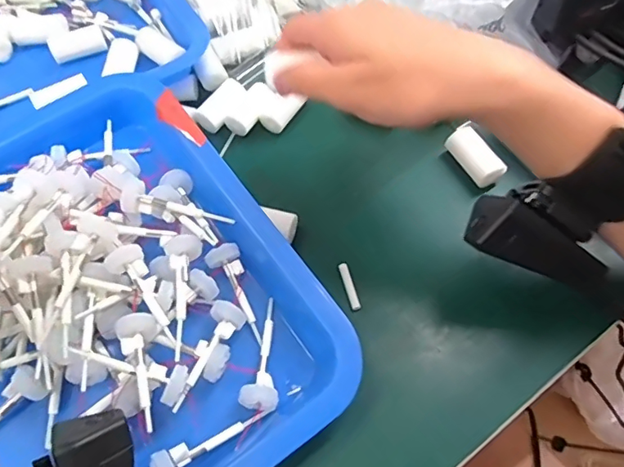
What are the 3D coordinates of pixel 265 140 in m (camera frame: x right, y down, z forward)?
(-0.035, -0.070, 0.381)

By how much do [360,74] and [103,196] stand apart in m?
0.18

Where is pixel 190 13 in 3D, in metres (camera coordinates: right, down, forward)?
(-0.094, -0.169, 0.388)

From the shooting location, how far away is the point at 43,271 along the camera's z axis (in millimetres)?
267

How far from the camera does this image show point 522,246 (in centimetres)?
26.5

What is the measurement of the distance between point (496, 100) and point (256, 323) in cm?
17.6

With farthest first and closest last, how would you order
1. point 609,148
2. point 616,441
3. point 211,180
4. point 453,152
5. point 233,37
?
1. point 616,441
2. point 233,37
3. point 453,152
4. point 211,180
5. point 609,148

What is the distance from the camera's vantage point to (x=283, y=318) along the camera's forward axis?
0.30m

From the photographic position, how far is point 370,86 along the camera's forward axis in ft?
0.78

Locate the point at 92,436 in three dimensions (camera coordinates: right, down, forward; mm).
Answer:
(-88, 81, 199)

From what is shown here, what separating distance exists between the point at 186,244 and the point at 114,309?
56mm

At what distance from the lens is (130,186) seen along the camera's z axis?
30.6cm

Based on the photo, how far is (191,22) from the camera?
0.39 m

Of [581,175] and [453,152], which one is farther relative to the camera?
[453,152]

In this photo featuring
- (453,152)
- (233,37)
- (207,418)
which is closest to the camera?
(207,418)

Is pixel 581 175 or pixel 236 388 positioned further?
pixel 236 388

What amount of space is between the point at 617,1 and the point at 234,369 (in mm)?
356

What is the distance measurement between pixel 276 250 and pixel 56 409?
0.491 feet

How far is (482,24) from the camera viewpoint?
323 mm

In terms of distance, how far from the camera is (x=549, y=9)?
1.181 ft

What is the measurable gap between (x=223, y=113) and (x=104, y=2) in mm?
168

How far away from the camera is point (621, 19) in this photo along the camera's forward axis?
1.188 ft

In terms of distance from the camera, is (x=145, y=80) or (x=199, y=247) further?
(x=145, y=80)
